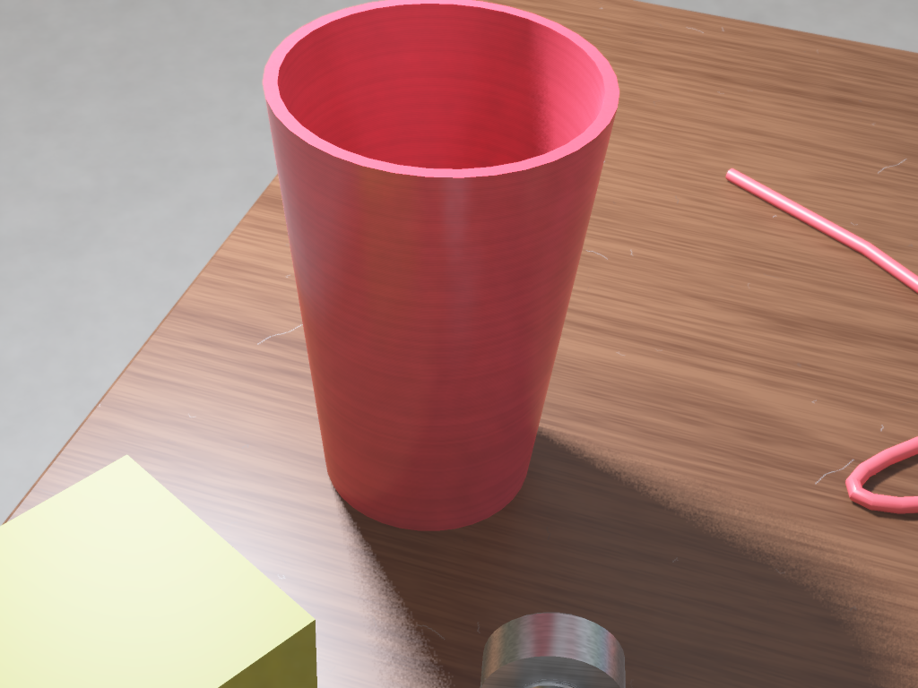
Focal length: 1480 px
- how far between point <52, 651> and the cup @ <435, 249>
Use a full sentence.
- The direct distance between point <52, 651> and the cup @ <435, 249> works out to 10.6 centimetres.
- How much distance separates the camera from the cup @ <435, 249>? Use a full sentence.
- From the look of it, the cup @ <435, 249> is 29.8 centimetres from the camera.
- What is the depth value of point <52, 651>? Tell me briefly.
- Point <52, 651> is at a depth of 26.0 centimetres.
- What depth does the camera see point <789, 215> at? Use a full sentence.
- Relative to the camera, point <789, 215> sits at a depth of 47.8 centimetres.
- Depth to point <328, 643>, please. Use a full sentence.
- From the viewpoint of this photo, point <328, 643> is 33.7 centimetres away.
- Let me know the depth of point <371, 134>. Use a full sentence.
- From the viewpoint of this photo, point <371, 134> is 35.4 centimetres away.
- Compute the depth of point <465, 134> in camera coordinates. Tell me briefly.
- The depth of point <465, 134> is 35.8 centimetres.
- Could you estimate how far point <640, 665> is from the camera? Tell me briefly.
- From the lens, point <640, 665> is about 33.6 centimetres away.
